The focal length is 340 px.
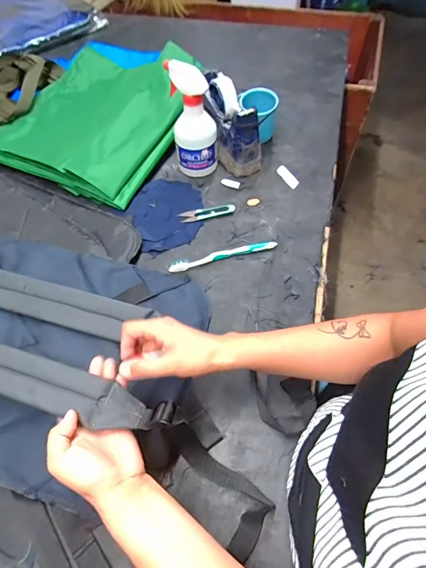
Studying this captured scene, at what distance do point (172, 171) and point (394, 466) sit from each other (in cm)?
62.5

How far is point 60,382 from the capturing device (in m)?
0.37

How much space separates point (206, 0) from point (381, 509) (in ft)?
6.35

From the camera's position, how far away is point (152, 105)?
2.216 feet

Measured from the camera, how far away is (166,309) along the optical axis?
495mm

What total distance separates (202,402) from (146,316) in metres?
0.14

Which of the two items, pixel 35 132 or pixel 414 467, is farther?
pixel 35 132

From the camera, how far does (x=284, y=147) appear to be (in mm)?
723

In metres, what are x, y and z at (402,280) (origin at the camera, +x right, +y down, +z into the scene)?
(0.825, -0.017, 1.490)

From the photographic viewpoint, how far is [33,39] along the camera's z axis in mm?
978

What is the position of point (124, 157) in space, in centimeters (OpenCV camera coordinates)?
(-16.6, -23.7, 63.4)

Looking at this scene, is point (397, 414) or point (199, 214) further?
point (199, 214)

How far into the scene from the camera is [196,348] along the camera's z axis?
0.36m

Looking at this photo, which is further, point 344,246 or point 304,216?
point 344,246

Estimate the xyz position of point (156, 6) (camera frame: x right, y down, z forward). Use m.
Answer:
(-0.274, -1.344, 1.633)

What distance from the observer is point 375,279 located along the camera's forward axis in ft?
4.96

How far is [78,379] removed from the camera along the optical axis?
1.236 feet

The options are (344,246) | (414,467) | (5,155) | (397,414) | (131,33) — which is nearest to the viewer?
(414,467)

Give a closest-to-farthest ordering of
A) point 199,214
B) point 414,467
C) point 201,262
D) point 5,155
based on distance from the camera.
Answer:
1. point 414,467
2. point 201,262
3. point 199,214
4. point 5,155

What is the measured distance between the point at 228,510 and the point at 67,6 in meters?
1.37

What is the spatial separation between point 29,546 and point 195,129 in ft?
2.09

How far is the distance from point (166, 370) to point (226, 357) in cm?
6.7

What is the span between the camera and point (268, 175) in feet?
2.23
